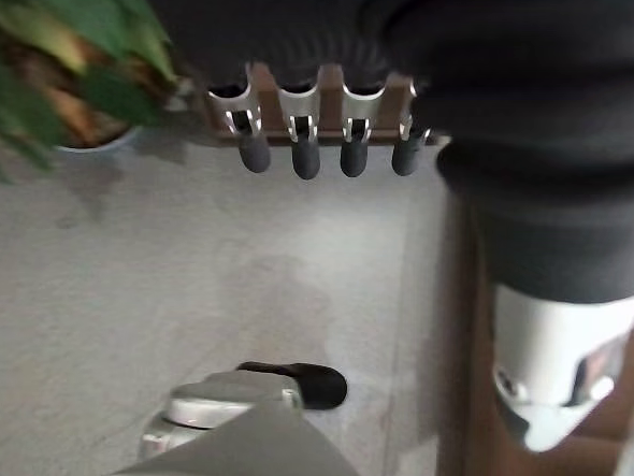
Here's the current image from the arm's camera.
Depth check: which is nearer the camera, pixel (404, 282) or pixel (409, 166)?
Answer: It looks like pixel (409, 166) is nearer.
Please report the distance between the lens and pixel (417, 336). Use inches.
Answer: Close to 24.6 inches.
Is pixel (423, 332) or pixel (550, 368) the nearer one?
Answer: It's pixel (550, 368).
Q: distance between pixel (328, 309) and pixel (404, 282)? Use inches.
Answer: 6.3 inches
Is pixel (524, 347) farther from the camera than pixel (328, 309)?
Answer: No.
